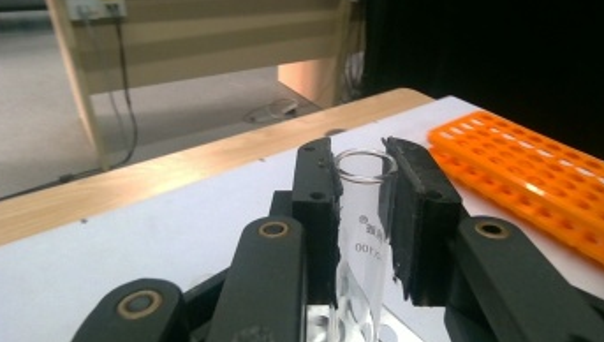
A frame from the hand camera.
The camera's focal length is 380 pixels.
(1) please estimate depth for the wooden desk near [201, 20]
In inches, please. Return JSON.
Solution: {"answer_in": 59.1}
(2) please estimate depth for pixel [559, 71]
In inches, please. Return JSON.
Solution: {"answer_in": 39.9}
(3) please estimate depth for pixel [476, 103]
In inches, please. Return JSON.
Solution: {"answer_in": 50.8}
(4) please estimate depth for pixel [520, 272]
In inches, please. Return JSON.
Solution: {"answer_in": 2.4}
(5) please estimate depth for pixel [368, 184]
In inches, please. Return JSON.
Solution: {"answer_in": 3.6}
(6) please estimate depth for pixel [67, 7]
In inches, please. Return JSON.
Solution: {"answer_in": 48.8}
